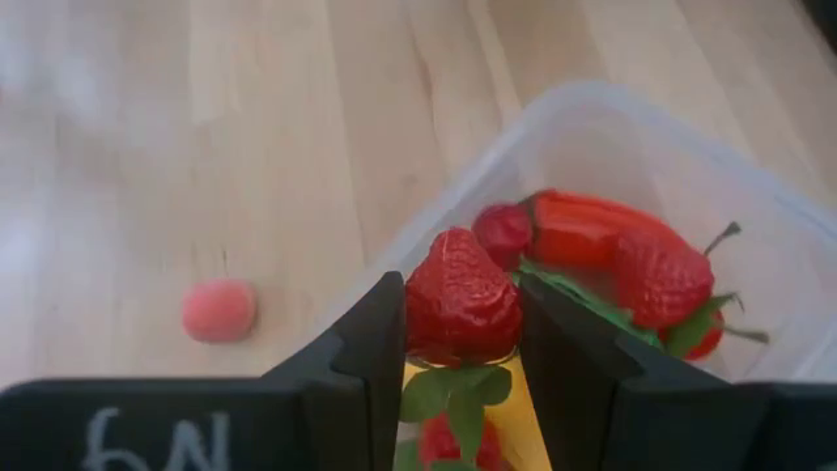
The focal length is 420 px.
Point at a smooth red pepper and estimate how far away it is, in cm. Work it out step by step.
Location: (580, 221)
Edges: (598, 270), (605, 201)
Apparent span = sqrt((605 - 598)^2 + (270 - 201)^2) = 69 px
Physical span: about 2.9 cm
Depth = focal length * physical span / apparent span = 420 * 2.9 / 69 = 17.7 cm
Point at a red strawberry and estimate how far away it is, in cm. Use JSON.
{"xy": [463, 309], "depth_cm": 9.4}
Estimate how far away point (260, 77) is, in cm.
25.6
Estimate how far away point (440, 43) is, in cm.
24.1
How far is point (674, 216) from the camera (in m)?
0.191
